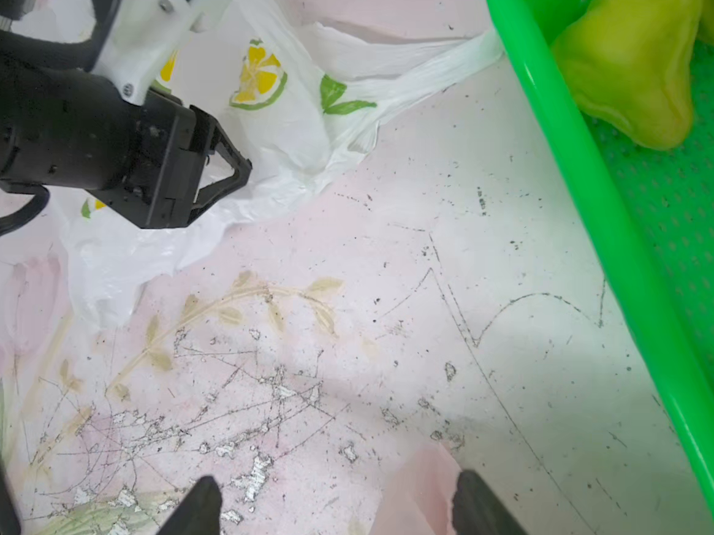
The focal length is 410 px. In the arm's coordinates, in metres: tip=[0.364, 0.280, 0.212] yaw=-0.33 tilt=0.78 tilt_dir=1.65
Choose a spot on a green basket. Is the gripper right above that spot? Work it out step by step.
Green basket: at (641, 260)
Where the gripper would land: (439, 415)
Error right in the picture ≈ 0.093 m
Error up in the picture ≈ 0.067 m
Picture right, in the arm's axes = (cos(yaw), sin(yaw)) = (cos(-0.33), sin(-0.33)) = (0.946, -0.324)
Picture up, in the arm's axes = (-sin(yaw), cos(yaw)) = (0.324, 0.946)
Move = error right × picture right + error up × picture up = 0.093 × (0.946, -0.324) + 0.067 × (0.324, 0.946) = (0.110, 0.033) m
New position = tip + move = (0.364, 0.280) + (0.110, 0.033) = (0.474, 0.313) m
Length of the move = √(0.110² + 0.033²) = 0.115 m
Lined up (within 0.02 m)? 0.115 ≥ 0.02, so no
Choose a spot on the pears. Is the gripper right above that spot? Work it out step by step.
Pears: at (632, 54)
Where the gripper would land: (439, 415)
Error right in the picture ≈ 0.112 m
Error up in the picture ≈ 0.173 m
Picture right, in the arm's axes = (cos(yaw), sin(yaw)) = (cos(-0.33), sin(-0.33)) = (0.946, -0.324)
Picture up, in the arm's axes = (-sin(yaw), cos(yaw)) = (0.324, 0.946)
Move = error right × picture right + error up × picture up = 0.112 × (0.946, -0.324) + 0.173 × (0.324, 0.946) = (0.162, 0.127) m
New position = tip + move = (0.364, 0.280) + (0.162, 0.127) = (0.526, 0.407) m
Length of the move = √(0.162² + 0.127²) = 0.206 m
Lined up (within 0.02 m)? 0.206 ≥ 0.02, so no
